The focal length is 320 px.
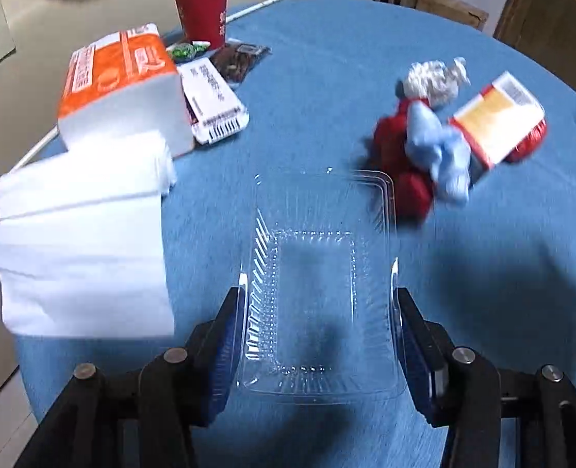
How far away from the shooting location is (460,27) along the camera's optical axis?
0.472 metres

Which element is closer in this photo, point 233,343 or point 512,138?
point 233,343

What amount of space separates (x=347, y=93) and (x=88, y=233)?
25.5 cm

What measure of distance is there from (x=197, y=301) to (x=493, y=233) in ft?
0.675

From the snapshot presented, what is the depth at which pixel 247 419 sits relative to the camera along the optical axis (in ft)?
0.443

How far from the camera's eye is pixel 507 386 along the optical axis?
2.40 inches

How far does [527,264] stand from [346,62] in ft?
0.935

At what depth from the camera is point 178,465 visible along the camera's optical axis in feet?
0.147

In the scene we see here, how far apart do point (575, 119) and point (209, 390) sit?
0.580 metres

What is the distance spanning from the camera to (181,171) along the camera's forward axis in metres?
0.220

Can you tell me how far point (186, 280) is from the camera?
0.574 feet

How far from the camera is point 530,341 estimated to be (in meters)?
0.151

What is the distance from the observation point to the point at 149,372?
70 millimetres

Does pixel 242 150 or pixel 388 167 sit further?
pixel 242 150

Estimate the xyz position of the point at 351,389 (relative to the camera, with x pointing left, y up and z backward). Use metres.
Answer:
(-0.026, -0.069, -0.126)

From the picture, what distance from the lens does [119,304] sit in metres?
0.153

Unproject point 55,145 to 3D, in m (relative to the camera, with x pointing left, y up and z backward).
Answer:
(0.224, 0.079, -0.233)

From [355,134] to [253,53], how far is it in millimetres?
156

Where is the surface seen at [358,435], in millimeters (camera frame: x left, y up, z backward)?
(-32, -100, -131)

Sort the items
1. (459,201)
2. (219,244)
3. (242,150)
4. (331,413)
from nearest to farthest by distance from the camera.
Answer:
(331,413)
(459,201)
(219,244)
(242,150)

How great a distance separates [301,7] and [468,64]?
0.295 meters

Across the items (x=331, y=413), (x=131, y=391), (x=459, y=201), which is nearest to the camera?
(x=131, y=391)

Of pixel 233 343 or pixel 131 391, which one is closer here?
pixel 131 391
